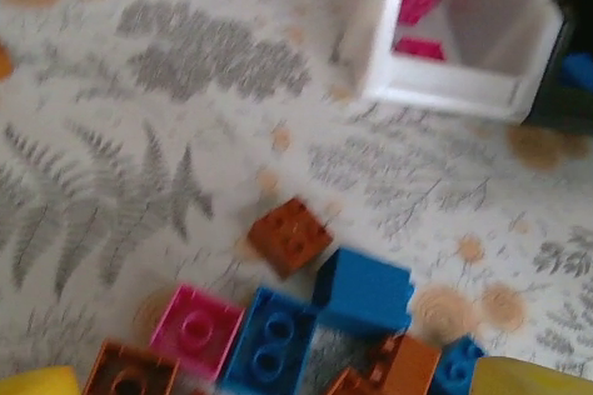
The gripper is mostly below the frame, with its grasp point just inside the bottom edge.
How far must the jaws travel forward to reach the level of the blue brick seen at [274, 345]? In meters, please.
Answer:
Approximately 0.101 meters.
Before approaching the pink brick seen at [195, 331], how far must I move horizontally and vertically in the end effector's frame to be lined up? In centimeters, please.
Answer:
Left by 3.3 centimeters, then down by 7.0 centimeters.
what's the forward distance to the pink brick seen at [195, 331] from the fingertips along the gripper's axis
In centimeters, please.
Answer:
Approximately 9.9 centimeters.
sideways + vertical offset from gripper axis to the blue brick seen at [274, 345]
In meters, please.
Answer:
Right by 0.002 meters, then down by 0.079 meters.
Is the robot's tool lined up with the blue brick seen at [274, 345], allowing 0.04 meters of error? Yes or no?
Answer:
No.
